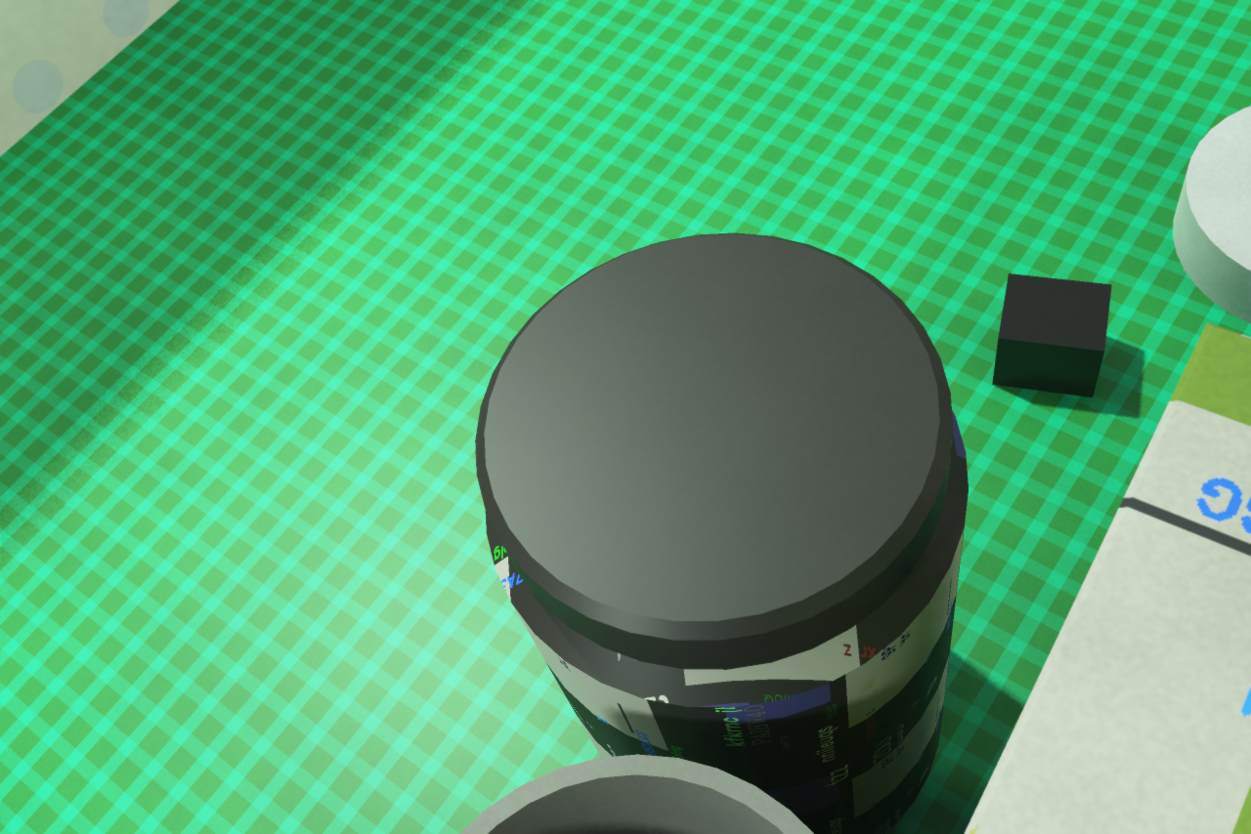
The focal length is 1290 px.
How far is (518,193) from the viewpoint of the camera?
1.343ft

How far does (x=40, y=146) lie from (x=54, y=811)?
24.9cm

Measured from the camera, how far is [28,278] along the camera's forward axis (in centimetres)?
42.6

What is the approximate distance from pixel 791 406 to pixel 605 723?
6.6cm

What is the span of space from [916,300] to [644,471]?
7.57 inches

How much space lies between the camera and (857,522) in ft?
0.59

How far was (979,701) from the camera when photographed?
298mm

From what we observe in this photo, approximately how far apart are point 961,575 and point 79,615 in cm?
23.5

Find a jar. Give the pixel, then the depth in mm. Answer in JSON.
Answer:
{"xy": [736, 518], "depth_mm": 185}

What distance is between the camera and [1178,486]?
0.412ft

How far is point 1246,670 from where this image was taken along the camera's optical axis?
0.12 metres

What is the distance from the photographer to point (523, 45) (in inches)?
17.59

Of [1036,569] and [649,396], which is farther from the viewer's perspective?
[1036,569]

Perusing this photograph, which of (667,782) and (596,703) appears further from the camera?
(596,703)

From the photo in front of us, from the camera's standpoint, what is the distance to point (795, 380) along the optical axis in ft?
0.64

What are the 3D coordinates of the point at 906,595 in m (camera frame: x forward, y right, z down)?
(0.193, 0.042, 0.027)

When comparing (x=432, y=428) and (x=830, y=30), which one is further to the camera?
(x=830, y=30)

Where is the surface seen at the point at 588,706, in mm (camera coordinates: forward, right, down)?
(217, -6, 49)
